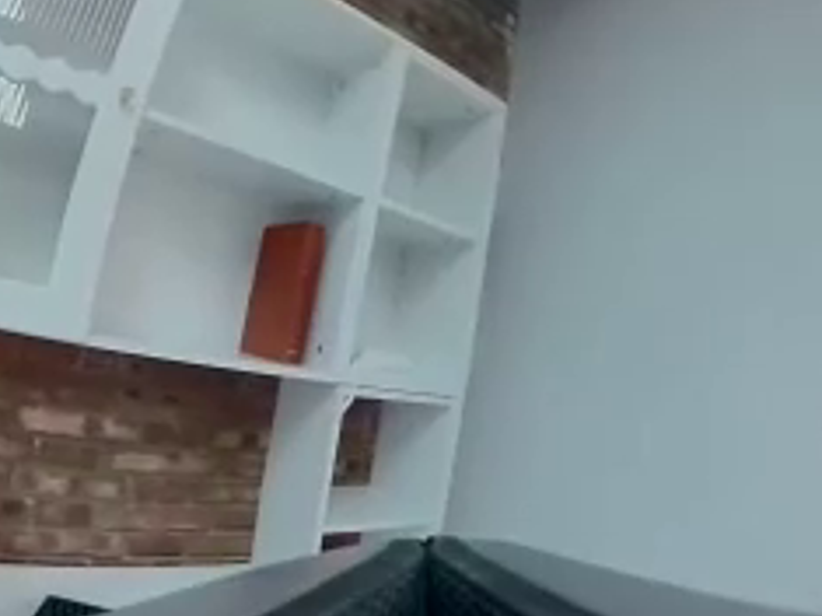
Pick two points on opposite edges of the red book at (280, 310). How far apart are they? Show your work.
Real size ~ 25.2 cm
Endpoints: (272, 361), (296, 223)
Apparent size = sqrt((296 - 272)**2 + (361 - 223)**2) = 140 px
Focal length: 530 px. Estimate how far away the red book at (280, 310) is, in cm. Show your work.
Depth = focal length * real size / apparent size = 530 * 25.2 / 140 = 95.4 cm
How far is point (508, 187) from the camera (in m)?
1.50
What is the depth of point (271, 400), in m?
1.09
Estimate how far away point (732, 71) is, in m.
1.05
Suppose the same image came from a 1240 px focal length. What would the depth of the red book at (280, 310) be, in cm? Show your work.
Depth = focal length * real size / apparent size = 1240 * 25.2 / 140 = 223.2 cm
